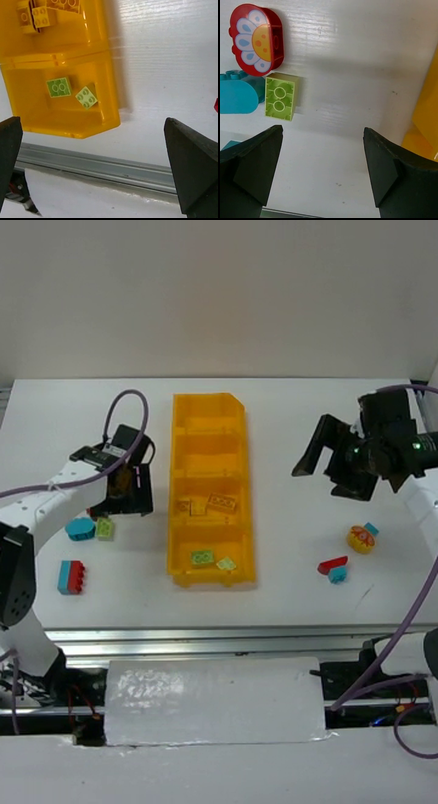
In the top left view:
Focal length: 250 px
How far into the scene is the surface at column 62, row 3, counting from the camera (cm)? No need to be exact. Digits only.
36
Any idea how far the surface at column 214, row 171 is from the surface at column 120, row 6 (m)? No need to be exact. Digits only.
0.31
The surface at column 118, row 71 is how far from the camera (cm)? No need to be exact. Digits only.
39
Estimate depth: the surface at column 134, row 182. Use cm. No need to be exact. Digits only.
47
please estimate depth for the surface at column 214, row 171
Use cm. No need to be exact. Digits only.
9
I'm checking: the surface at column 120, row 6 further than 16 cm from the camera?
yep
